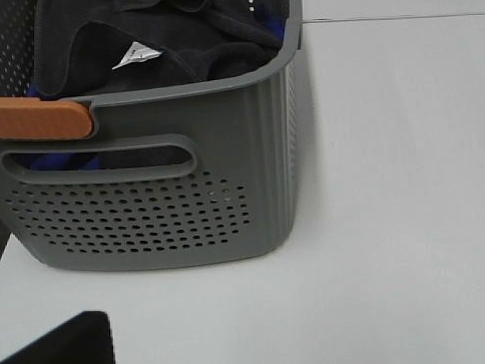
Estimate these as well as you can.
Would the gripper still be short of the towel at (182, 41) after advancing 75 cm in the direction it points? No.
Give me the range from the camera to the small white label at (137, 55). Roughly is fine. 41 cm.
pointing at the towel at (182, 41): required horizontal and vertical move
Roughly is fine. 11 cm left, 6 cm up.
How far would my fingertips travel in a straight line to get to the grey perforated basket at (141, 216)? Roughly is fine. 28 cm.
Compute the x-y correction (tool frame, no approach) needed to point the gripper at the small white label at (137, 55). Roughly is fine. 14 cm left, 5 cm up.
